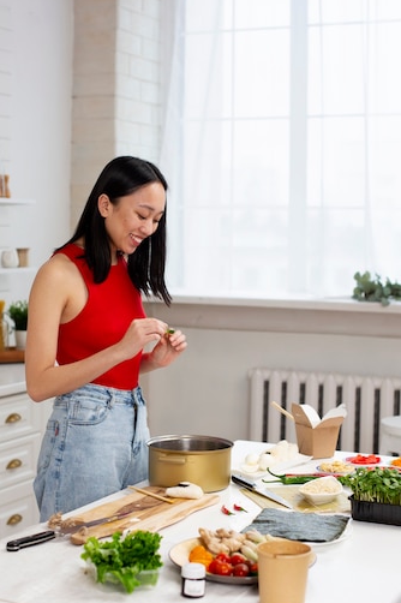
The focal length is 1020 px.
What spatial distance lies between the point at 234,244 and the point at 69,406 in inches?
118

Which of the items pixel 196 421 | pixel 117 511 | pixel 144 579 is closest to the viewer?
pixel 144 579

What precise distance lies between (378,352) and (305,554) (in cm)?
340

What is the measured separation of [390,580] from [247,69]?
13.1 ft

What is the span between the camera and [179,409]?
557 cm

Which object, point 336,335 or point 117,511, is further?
point 336,335

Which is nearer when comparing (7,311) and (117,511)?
(117,511)

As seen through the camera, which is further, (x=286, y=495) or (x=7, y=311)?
(x=7, y=311)

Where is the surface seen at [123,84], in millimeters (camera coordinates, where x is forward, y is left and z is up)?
(5430, 414, 1158)

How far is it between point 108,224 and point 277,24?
3069mm

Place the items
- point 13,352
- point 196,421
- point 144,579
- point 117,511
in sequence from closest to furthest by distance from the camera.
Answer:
point 144,579 → point 117,511 → point 13,352 → point 196,421

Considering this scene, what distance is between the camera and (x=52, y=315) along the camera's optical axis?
8.41ft

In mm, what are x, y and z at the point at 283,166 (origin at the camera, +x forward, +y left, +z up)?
(5480, -450, 728)

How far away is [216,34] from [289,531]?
3.89 metres

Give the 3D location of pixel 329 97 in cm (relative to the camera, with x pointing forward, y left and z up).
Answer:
(531, -67, 106)

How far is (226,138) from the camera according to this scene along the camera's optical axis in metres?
5.55

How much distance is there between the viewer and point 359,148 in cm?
526

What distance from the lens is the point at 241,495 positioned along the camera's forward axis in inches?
101

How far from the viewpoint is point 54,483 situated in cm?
267

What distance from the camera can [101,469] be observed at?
266cm

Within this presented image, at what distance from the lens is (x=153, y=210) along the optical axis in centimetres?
273

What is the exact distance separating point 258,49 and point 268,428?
6.66ft

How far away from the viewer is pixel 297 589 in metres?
1.79
